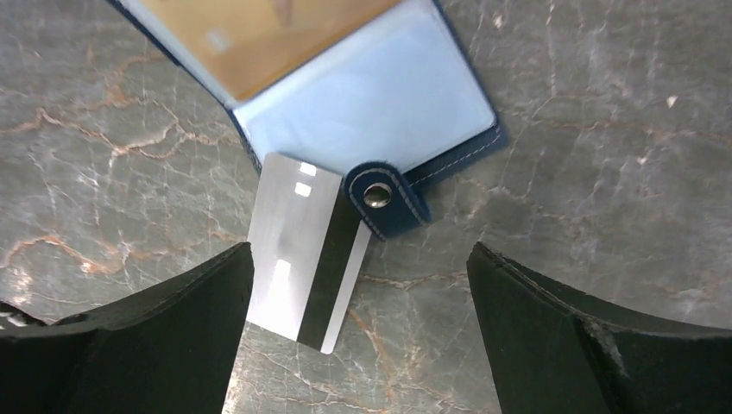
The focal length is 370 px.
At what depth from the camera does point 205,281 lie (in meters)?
0.103

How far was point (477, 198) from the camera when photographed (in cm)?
15.8

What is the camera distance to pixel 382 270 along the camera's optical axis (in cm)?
16.9

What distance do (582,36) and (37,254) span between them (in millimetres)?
287

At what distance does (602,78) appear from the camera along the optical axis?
0.474 feet

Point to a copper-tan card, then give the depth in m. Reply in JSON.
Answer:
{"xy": [259, 34], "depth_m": 0.142}

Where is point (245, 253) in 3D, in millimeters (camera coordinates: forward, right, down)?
(139, -44, 17)

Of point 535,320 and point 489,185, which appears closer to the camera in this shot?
point 535,320

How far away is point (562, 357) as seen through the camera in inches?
3.11

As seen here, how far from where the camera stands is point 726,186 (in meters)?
0.141

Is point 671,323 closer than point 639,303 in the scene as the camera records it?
Yes

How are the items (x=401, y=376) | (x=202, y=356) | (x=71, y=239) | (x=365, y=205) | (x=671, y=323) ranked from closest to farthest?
(x=671, y=323) → (x=202, y=356) → (x=365, y=205) → (x=401, y=376) → (x=71, y=239)

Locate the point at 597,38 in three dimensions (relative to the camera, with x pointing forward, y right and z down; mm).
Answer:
(143, 91, -66)

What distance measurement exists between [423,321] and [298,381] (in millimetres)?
70

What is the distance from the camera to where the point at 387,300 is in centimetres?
17.1

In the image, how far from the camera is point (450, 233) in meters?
0.162

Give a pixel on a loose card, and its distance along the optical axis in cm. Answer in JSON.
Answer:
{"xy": [298, 259], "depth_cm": 17.3}

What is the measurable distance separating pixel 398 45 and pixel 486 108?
0.140 ft

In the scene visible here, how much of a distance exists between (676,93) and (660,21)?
27 millimetres
